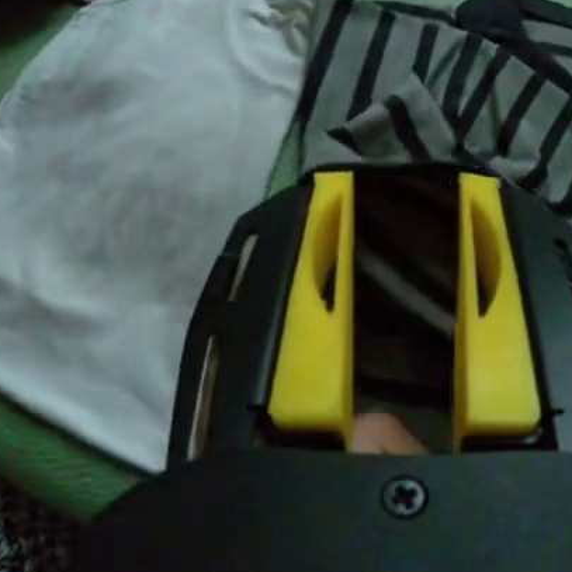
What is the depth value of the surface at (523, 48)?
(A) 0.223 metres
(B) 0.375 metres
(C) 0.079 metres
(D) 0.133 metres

A

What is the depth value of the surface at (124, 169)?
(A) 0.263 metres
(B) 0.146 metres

A

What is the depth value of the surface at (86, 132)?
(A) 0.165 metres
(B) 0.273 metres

B

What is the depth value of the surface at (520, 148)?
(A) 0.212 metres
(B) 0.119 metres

A

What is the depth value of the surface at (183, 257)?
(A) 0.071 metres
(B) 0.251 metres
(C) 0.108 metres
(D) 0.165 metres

B

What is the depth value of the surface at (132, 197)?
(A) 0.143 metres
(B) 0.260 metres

B

